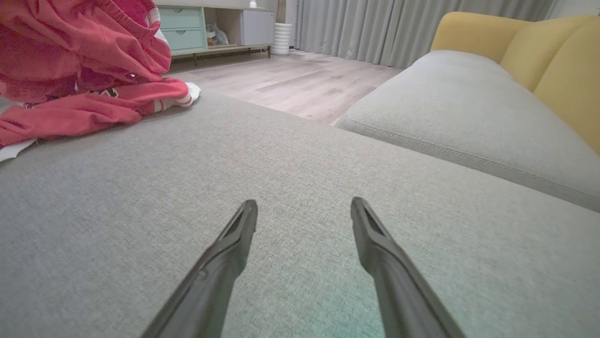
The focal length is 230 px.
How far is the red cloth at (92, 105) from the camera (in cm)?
25.4
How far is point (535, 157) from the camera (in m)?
0.389
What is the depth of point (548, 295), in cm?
13.5
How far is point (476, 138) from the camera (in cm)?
42.6
